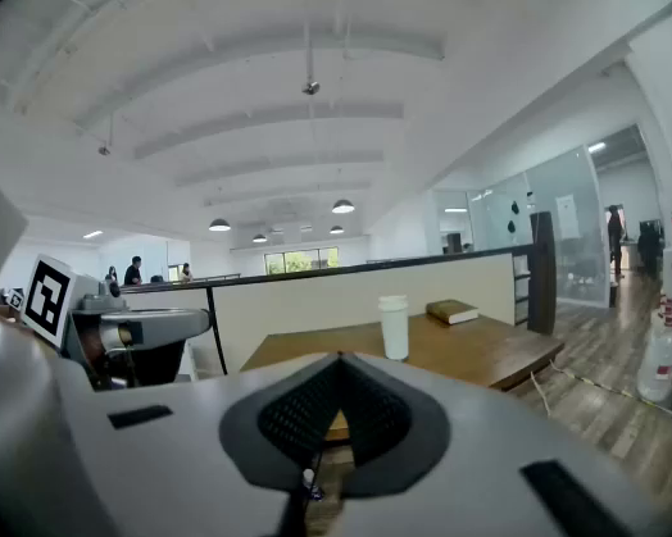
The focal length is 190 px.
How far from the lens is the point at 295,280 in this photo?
90.5 cm

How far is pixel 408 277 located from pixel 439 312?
8.96 inches

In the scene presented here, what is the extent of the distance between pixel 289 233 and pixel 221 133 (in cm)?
317.2

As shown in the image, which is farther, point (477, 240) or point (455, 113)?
point (477, 240)

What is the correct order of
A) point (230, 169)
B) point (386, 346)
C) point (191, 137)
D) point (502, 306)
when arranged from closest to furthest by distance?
point (386, 346) < point (502, 306) < point (191, 137) < point (230, 169)

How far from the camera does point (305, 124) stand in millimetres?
3054

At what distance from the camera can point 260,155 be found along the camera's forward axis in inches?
151.48

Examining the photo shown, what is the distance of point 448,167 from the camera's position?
7.210 feet

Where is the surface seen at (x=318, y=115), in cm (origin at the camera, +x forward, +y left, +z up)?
(291.5, 34.1, 274.8)

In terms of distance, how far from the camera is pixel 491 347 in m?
0.478

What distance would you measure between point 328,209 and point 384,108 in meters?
3.165

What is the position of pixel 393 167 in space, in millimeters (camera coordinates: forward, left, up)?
(3990, -1301, 2326)

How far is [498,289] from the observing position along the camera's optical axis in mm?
976

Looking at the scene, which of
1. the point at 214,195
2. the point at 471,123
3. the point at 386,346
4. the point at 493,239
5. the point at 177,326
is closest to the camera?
the point at 177,326

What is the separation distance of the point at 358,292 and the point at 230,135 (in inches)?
156.66

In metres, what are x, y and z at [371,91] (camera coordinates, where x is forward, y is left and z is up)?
(2.366, -0.535, 2.819)

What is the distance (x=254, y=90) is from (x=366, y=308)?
11.178ft

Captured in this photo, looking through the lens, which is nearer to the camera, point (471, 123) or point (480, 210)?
point (471, 123)

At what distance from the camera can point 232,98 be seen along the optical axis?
7.175ft

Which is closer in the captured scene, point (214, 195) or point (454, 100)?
point (454, 100)

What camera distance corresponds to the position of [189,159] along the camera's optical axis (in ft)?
10.884

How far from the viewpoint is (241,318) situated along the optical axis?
2.954 feet

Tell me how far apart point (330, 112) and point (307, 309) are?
139.04 inches
